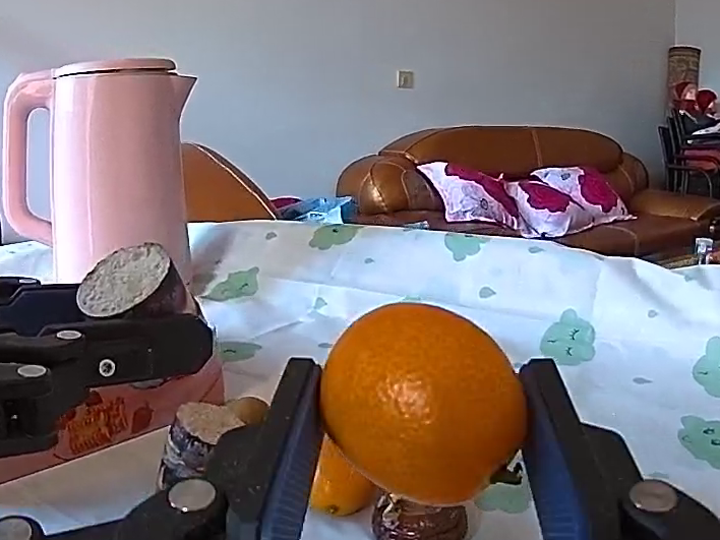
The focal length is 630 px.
> Which side of the pink kettle, right or left from the camera's view, can a gripper come in from sideways with no risk of bumping the orange near (422,402)?
Left.
> To make space for a caption beside the pink kettle, away from the orange near (422,402), should the image be padded on the right or left edge?
Left.
> Using a depth slice that isolates whichever of the pink kettle and the orange near (422,402) is nearer, would the slice exclude the orange near (422,402)?
No.
> Would `dist(the orange near (422,402)) < dist(the pink kettle)` evaluate to true, with dist measured from the camera?
Yes.
